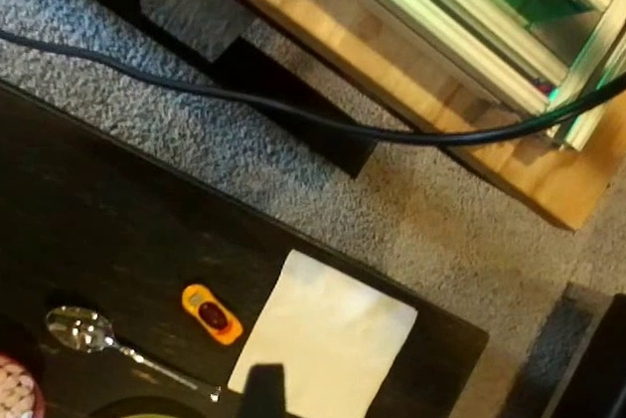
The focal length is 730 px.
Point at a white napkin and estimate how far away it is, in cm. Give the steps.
Pixel: (334, 326)
Edge pixels: (259, 317), (384, 378)
Size in pixels = √((384 − 259)² + (378 − 317)²) = 139 px
Real size ≈ 16.1 cm
Depth = focal length × real size / size in pixels = 730 × 16.1 / 139 = 84.6 cm
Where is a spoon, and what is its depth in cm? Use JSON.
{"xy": [82, 328], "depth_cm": 74.3}
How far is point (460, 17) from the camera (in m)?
0.463
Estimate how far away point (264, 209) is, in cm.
120.9
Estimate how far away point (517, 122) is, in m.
0.490
